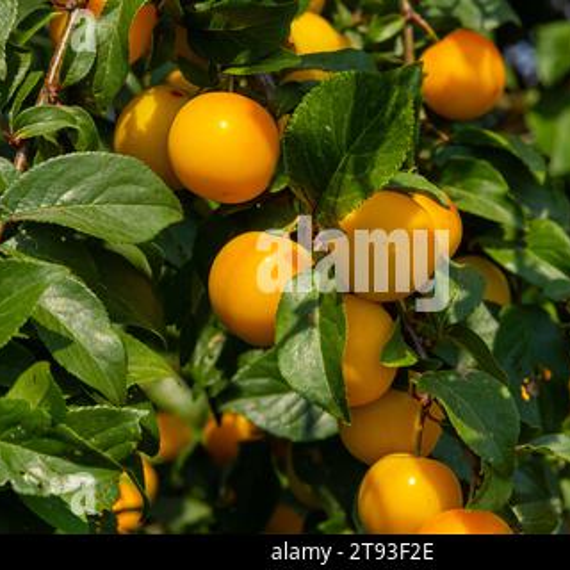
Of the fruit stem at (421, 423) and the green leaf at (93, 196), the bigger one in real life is the green leaf.
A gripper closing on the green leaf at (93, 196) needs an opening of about 2.3 cm.
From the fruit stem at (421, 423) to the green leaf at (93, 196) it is 11.4 cm.
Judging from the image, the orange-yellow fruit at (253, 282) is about 3.0 cm long.
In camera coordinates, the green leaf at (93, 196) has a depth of 48.8 cm.
